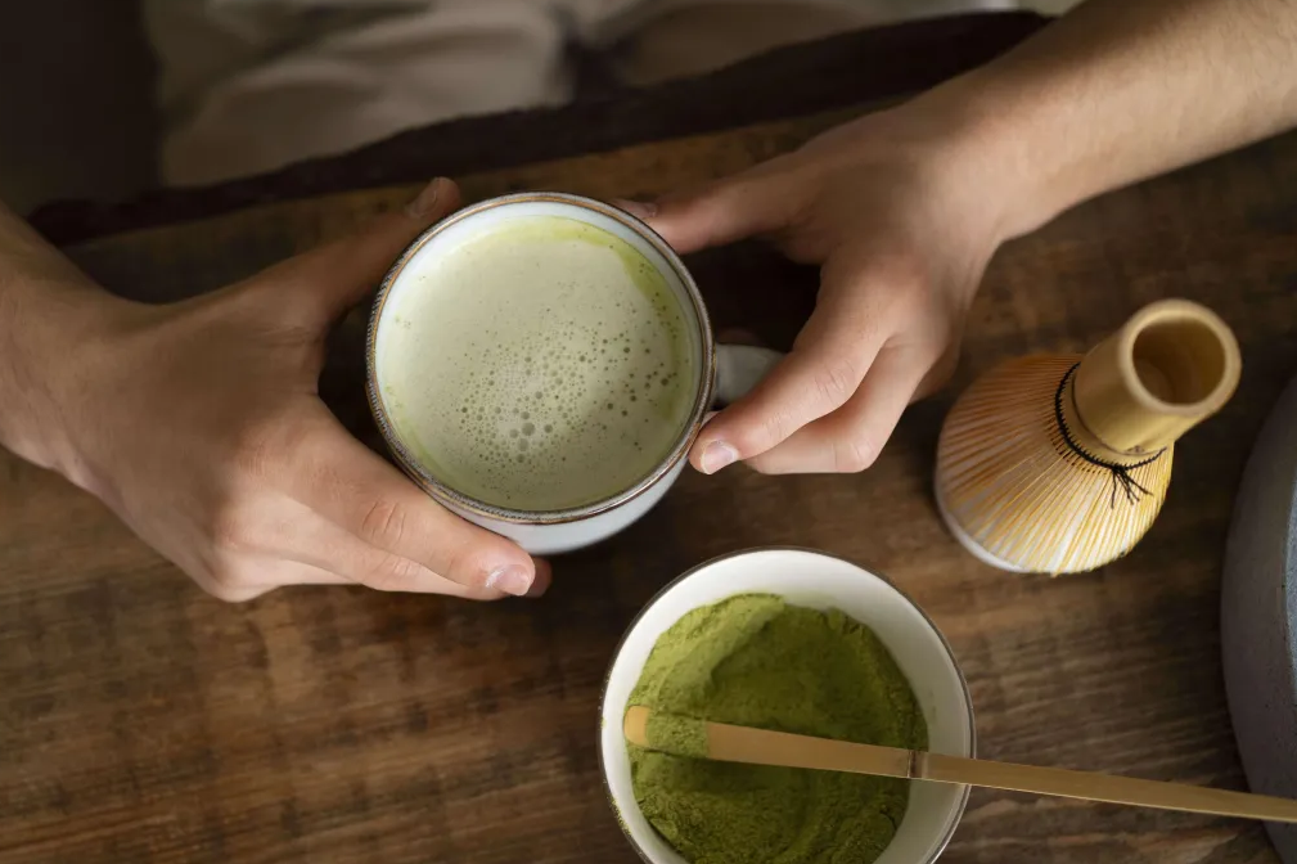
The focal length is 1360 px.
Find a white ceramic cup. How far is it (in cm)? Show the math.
Pixel: (620, 500)
Endpoints: (463, 211), (651, 507)
Size in the image = sqrt((651 - 463)^2 + (507 - 211)^2) = 351 px
Actual size: about 8.7 cm
Distance from the camera = focal length * actual size / size in the image = 1360 * 8.7 / 351 = 33.7 cm
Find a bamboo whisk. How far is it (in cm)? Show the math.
Pixel: (1080, 442)
Endpoints: (957, 538), (1228, 328)
Size in the image = sqrt((1228 - 957)^2 + (538 - 328)^2) = 343 px
Actual size: about 8.6 cm
Distance from the camera = focal length * actual size / size in the image = 1360 * 8.6 / 343 = 34.1 cm
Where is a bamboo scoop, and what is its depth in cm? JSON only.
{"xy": [940, 766], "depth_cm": 33.0}
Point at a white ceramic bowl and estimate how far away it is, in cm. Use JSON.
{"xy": [906, 653], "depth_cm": 35.1}
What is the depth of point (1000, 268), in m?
0.409
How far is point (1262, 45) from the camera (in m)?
0.389
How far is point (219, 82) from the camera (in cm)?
49.6
